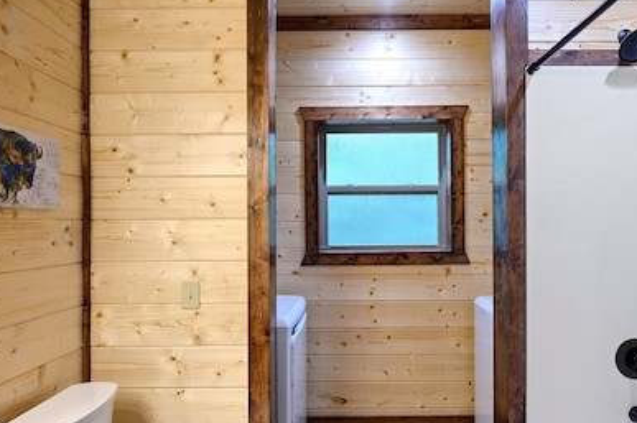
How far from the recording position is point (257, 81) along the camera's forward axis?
68.0 inches

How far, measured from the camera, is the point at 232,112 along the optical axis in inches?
69.4

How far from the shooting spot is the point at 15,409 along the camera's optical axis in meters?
1.41

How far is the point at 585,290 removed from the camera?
158cm

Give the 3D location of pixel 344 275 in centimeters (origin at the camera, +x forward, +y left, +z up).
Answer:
(270, -19, -42)

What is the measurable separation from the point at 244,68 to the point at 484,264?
187cm

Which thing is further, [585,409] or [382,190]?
[382,190]

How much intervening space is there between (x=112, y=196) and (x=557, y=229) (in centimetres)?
180

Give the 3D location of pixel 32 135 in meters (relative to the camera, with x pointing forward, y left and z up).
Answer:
(1.51, 0.95, 0.25)

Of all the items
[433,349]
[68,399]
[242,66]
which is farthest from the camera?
[433,349]

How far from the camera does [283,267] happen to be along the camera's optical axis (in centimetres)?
274

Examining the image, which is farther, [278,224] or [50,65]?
[278,224]

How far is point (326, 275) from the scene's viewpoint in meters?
2.72

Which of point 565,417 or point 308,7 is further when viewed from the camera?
point 308,7

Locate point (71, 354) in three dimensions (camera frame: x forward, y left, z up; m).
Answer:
(1.70, 0.94, -0.56)

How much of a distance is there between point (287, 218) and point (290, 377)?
111 cm

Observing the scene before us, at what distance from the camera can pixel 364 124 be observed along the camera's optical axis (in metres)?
2.83

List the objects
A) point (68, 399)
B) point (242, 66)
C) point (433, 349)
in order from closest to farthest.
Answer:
1. point (68, 399)
2. point (242, 66)
3. point (433, 349)

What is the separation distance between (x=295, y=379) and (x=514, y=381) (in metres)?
1.01

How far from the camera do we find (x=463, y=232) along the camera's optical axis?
2.65 metres

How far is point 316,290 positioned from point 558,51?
186 cm

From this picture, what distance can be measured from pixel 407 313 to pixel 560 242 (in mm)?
1244

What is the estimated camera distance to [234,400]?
1.70 metres
